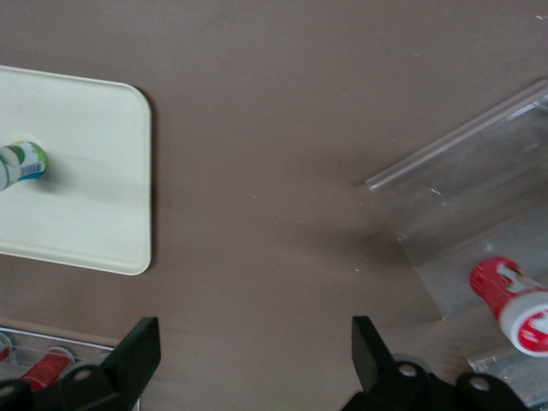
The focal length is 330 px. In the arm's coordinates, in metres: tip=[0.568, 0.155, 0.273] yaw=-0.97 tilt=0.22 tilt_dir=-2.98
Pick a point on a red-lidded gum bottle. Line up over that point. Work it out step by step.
Red-lidded gum bottle: pixel (515, 304)
Spot straight below the gripper: (291, 176)
Gap right in the picture ≈ 0.197 m
Gap up in the picture ≈ -0.072 m
Picture right, in the arm's axes = (cos(yaw), sin(yaw)) = (cos(-0.97), sin(-0.97)) = (0.565, -0.825)
Picture up, in the arm's axes = (-sin(yaw), cos(yaw)) = (0.825, 0.565)
Move = gap right × picture right + gap up × picture up = 0.197 × (0.565, -0.825) + (-0.072) × (0.825, 0.565) = (0.052, -0.203) m
New position = tip + move = (0.568, 0.155) + (0.052, -0.203) = (0.620, -0.048) m
Distance to move = √(0.052² + (-0.203)²) = 0.210 m
Lined up before moving (within 0.02 m)? 0.210 ≥ 0.02, so no
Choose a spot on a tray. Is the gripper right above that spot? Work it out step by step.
Tray: pixel (86, 197)
Spot straight below the gripper: (291, 176)
Gap right in the picture ≈ -0.285 m
Gap up in the picture ≈ -0.028 m
Picture right, in the arm's axes = (cos(yaw), sin(yaw)) = (cos(-0.97), sin(-0.97)) = (0.565, -0.825)
Picture up, in the arm's axes = (-sin(yaw), cos(yaw)) = (0.825, 0.565)
Move = gap right × picture right + gap up × picture up = -0.285 × (0.565, -0.825) + (-0.028) × (0.825, 0.565) = (-0.184, 0.219) m
New position = tip + move = (0.568, 0.155) + (-0.184, 0.219) = (0.384, 0.374) m
Distance to move = √((-0.184)² + 0.219²) = 0.286 m
Lined up (within 0.02 m)? 0.286 ≥ 0.02, so no
